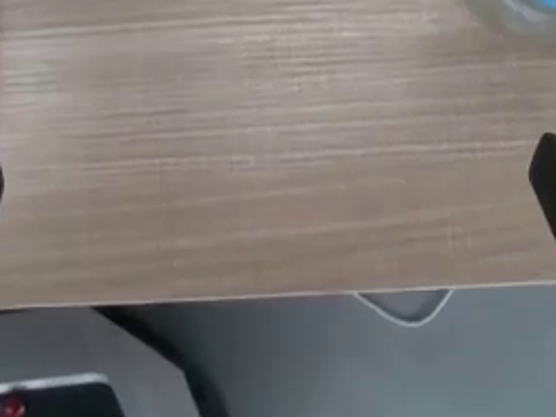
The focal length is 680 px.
Work out which of pixel x=469, y=274 and pixel x=237, y=359 is closer to the camera. Reply in plain English.
Should be pixel x=469, y=274.

distance camera pixel x=266, y=1
Report lengths in inches. Reply in plain English.
It's about 12.6 in away.

Tell me the distance from the viewpoint to pixel x=123, y=171. Report lengths in inches. Reply in plain English.
Pixel x=123, y=171 sits about 12.4 in away.

Checking: how far is pixel x=397, y=42 from my camera right now (inches)? Reply in plain English.
Around 12.6 in.

Depth reading at pixel x=403, y=279 (inches)? Reply in plain English.
Somewhere near 12.4 in.

How far back from the lens is pixel x=218, y=196 (inches)? Reply in plain English.
Approximately 12.4 in.

